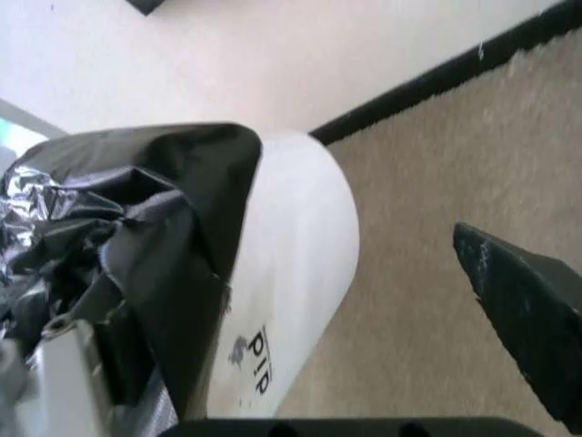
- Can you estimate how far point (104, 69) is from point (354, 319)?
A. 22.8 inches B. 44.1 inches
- A. 22.8 inches
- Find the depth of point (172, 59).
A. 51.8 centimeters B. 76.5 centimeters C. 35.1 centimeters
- A. 51.8 centimeters
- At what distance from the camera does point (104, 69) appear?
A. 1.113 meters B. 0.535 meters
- B. 0.535 meters
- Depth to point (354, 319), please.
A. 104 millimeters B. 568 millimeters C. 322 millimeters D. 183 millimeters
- B. 568 millimeters
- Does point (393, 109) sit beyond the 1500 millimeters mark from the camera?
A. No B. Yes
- A. No
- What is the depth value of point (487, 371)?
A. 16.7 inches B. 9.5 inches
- A. 16.7 inches
